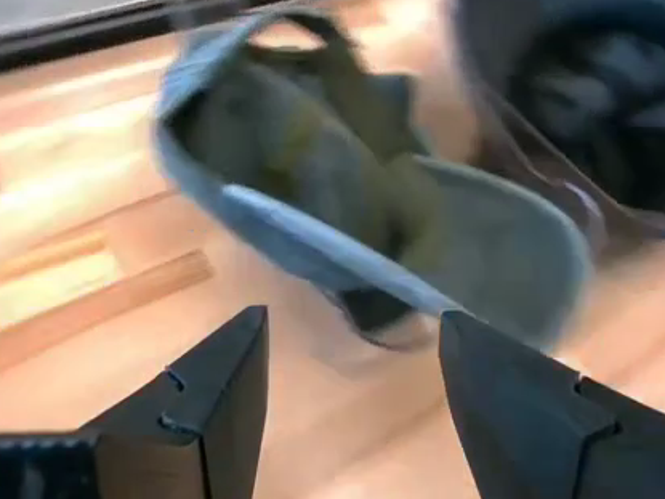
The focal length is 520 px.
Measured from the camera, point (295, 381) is 352 mm away.
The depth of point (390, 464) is 348 mm.
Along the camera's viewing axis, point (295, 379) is 353 mm out.
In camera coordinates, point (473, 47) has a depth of 388 mm.
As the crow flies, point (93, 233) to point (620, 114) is 404 mm.
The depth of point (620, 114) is 407 mm.
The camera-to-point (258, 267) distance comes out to 378 mm.
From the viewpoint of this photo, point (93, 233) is 351 mm away.
